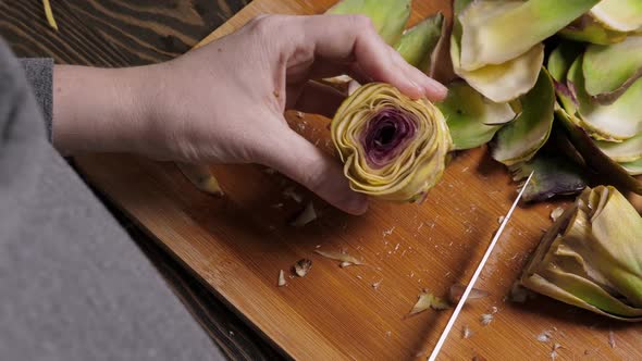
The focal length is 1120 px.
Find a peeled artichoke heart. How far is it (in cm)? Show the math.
Position in the image: (391, 142)
Edge pixels: (345, 100), (434, 184)
Apparent size = sqrt((434 - 345)^2 + (184 - 100)^2) = 122 px
True size: about 5.3 cm
Depth = focal length * true size / apparent size = 1120 * 5.3 / 122 = 48.7 cm
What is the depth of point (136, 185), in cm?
55.6
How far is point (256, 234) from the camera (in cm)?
55.0
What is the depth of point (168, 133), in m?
0.51
